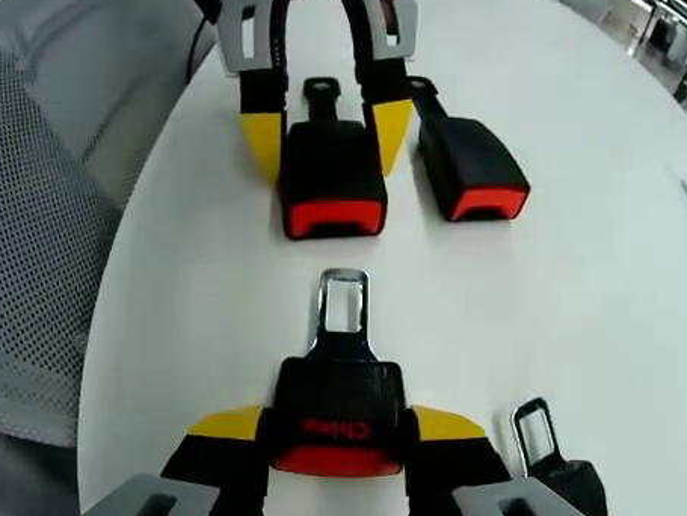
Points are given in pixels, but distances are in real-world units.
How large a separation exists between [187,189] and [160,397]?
126 millimetres

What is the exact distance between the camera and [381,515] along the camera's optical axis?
104 mm

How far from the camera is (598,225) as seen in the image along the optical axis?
187 millimetres

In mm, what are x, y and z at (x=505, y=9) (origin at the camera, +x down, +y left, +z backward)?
(-544, -368, -480)

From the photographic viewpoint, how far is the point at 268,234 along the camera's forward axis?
16.9 cm

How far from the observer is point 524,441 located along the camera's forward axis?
11.9 centimetres

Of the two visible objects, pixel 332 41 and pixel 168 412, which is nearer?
pixel 168 412

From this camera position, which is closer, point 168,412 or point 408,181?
point 168,412

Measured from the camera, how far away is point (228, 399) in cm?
12.7

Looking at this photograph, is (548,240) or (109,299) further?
(548,240)

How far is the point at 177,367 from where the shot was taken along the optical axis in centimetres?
13.1

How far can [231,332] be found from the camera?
142 mm

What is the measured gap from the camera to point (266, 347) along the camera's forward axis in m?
0.14

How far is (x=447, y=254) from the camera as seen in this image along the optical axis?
168mm

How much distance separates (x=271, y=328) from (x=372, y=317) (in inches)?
1.88

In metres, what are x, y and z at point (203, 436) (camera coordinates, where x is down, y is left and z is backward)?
(0.051, 0.039, -0.075)

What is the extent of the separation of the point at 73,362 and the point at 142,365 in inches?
2.43

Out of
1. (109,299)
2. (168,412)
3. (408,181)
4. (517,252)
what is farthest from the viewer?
(408,181)

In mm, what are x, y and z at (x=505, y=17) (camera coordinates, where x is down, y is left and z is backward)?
(-472, -329, -439)

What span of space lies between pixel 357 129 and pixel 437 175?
0.05 metres

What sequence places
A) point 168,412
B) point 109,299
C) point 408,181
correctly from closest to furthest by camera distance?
point 168,412, point 109,299, point 408,181

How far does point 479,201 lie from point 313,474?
0.497 feet

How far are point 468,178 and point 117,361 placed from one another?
8.12 inches
